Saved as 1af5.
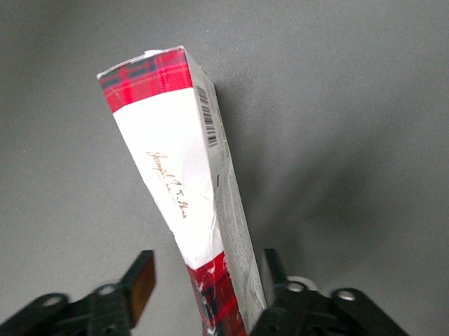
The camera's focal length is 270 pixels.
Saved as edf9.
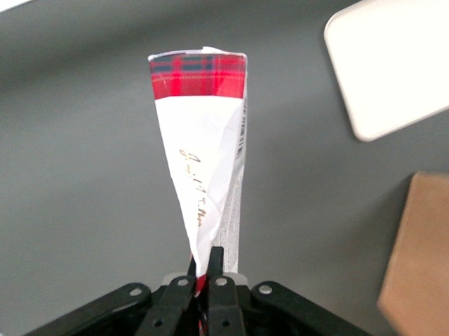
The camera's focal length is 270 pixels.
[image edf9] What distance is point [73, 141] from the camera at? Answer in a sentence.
The estimated depth of point [73, 141] from the camera is 57.5 cm.
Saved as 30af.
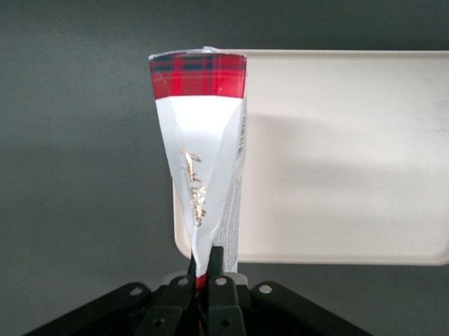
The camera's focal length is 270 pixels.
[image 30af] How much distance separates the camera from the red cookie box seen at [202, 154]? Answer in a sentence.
The red cookie box seen at [202, 154] has a depth from the camera of 12.3 cm.
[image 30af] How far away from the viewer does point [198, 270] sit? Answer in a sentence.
Looking through the camera, point [198, 270] is about 12.7 cm away.
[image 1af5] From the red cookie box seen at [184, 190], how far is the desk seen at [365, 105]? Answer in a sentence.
The desk seen at [365, 105] lies at a distance from the red cookie box seen at [184, 190] of about 15.9 cm.
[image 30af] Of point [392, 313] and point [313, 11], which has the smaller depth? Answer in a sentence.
Of point [392, 313] and point [313, 11], the lower depth value goes to point [313, 11].
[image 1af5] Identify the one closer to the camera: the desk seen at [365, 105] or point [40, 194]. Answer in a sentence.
Out of the desk seen at [365, 105] and point [40, 194], closest to the camera is the desk seen at [365, 105].
